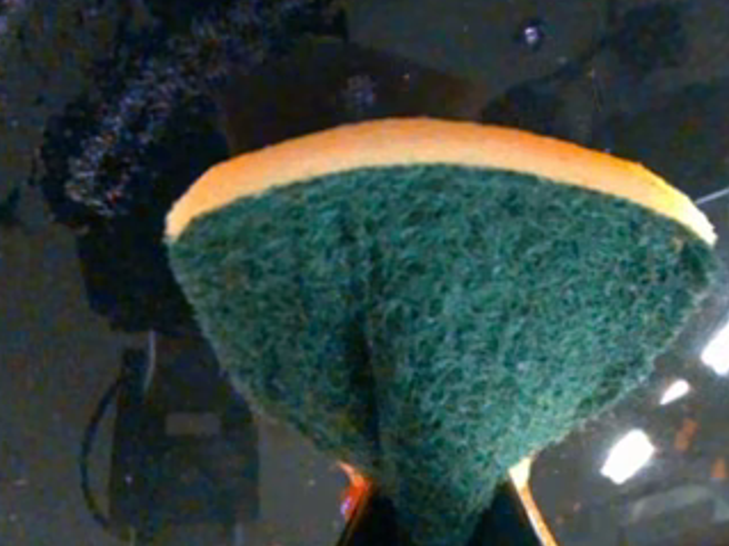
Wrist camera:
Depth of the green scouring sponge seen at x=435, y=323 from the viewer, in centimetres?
Roughly 8.1 centimeters.
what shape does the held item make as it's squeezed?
a fan shape
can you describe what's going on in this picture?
a sponge with a rough green face and a yellowy-orange edge is being pinched at the bottom of the view, so it fans out towards the top. behind it is a dark, shiny surface with blurry reflections and some bright white spots on the right.
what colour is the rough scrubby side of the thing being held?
it's dark green.
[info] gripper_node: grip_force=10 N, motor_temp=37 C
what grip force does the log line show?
the log shows a grip force of 10 N.
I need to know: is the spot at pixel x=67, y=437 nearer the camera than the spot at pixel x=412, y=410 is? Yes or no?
No.
